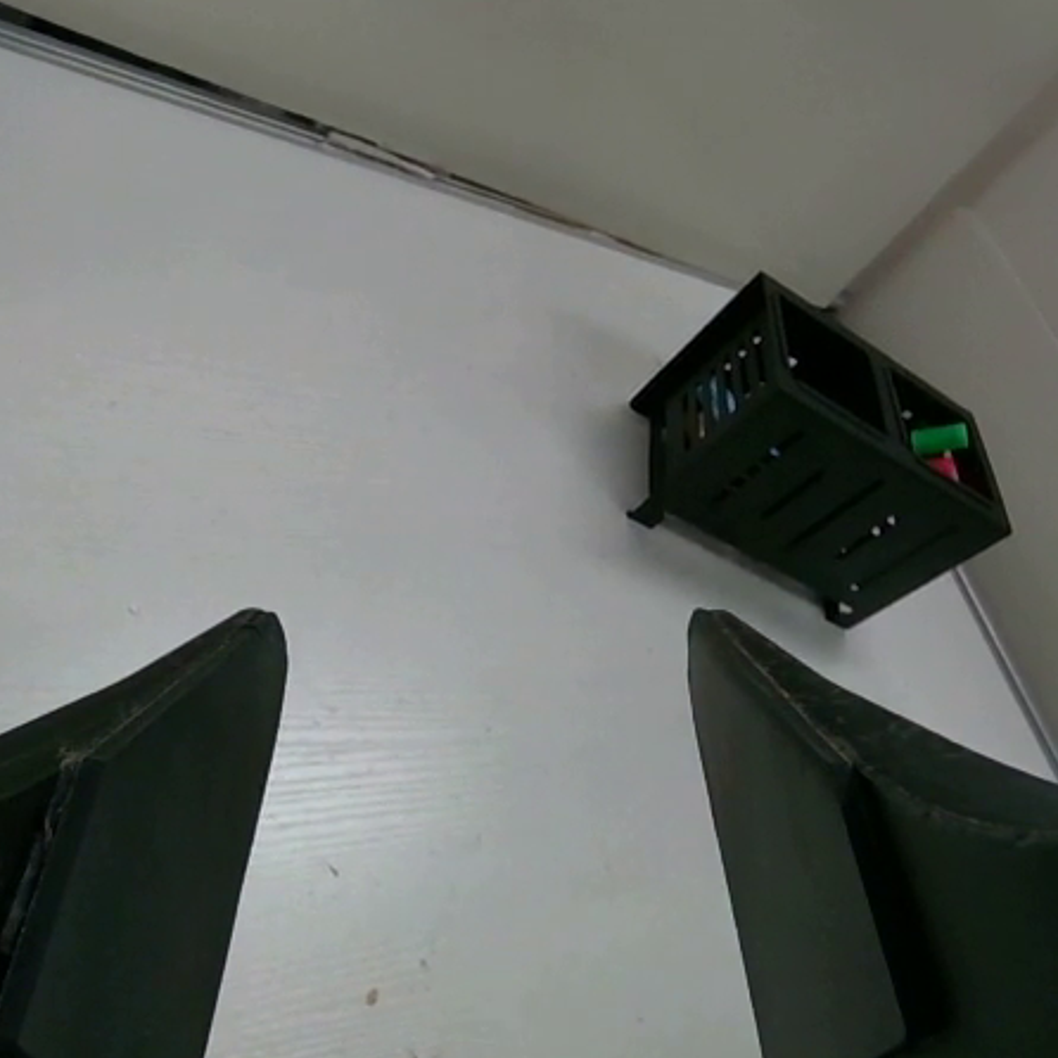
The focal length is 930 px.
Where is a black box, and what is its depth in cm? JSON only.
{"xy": [784, 421], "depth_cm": 49.4}
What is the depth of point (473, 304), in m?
0.592
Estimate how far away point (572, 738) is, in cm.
44.8
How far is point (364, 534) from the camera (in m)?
0.444
